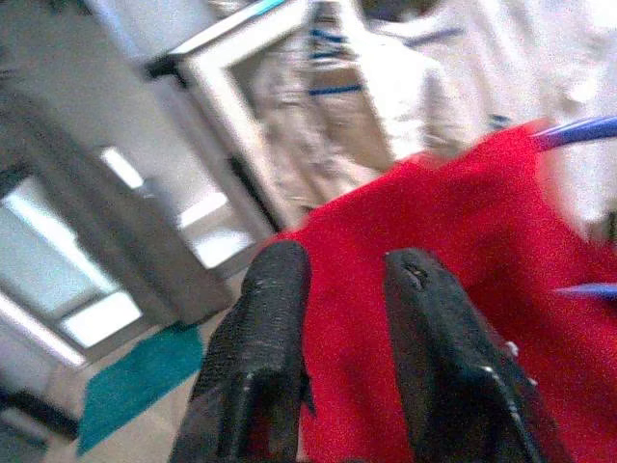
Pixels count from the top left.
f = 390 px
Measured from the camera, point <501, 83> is 59 cm away.
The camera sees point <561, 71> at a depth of 55 cm.
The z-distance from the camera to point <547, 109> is 59 cm.
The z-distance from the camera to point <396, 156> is 53 cm.
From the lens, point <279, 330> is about 6 cm away.
